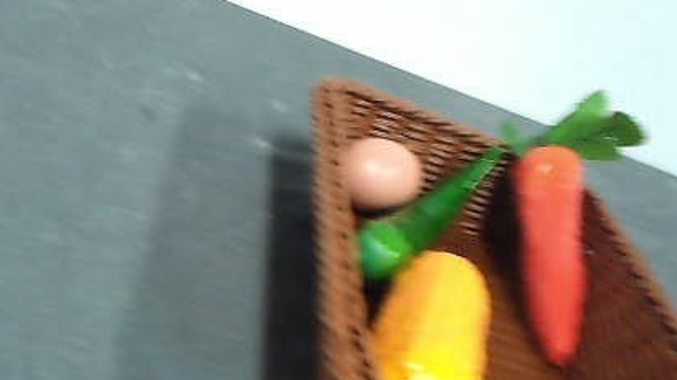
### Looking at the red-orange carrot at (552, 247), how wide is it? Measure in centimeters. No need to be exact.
3 cm

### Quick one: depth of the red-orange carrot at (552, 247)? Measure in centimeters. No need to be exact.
42 cm

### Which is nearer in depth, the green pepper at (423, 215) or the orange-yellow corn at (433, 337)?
the orange-yellow corn

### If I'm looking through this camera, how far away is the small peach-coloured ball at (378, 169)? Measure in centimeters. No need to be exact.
43 cm

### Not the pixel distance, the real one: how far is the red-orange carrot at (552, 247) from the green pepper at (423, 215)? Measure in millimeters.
78 mm

